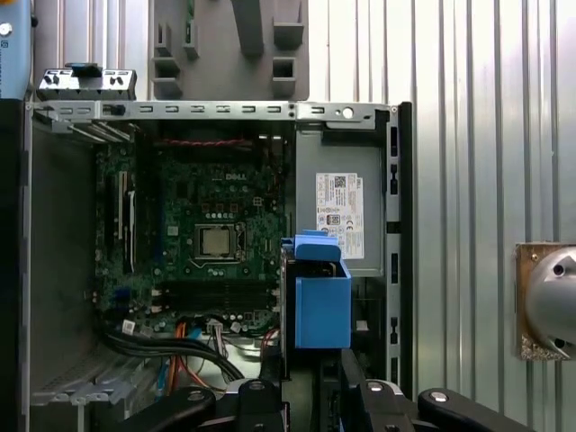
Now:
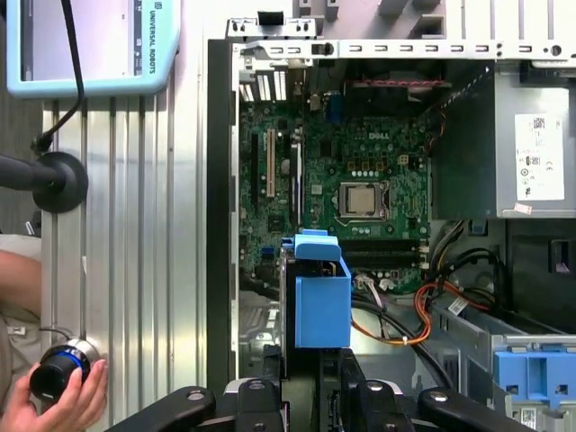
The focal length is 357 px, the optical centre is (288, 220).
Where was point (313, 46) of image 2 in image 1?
[104, 106]
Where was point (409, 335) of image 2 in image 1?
hidden
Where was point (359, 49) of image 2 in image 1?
[150, 110]
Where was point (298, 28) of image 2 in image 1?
[112, 81]
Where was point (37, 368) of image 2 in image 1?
out of view
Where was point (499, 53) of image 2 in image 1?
[291, 114]
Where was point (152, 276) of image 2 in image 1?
hidden
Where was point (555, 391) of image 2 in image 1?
out of view
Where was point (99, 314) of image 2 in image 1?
out of view
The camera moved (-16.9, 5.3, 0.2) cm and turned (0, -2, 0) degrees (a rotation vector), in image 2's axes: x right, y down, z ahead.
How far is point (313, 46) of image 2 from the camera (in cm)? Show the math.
In image 1: (104, 106)
Lens distortion: small
With the camera's turn undone = (104, 106) rotated by (0, 2, 0) degrees = (119, 108)
Disparity in x = 119 - 313 = -194 px
Pixels from centre = 119 - 288 = -169 px
Depth = (focal length × move right - pixels from centre × move ahead) / disparity = (357 × (-16.9) - (-169) × 0.2) / (-194) = (-6033.3 - (-33.8)) / (-194) = -5999.5 / (-194) = 30.9 cm
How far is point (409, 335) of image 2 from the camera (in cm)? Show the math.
In image 1: hidden, so can't triangulate
Depth ≈ 38.1 cm
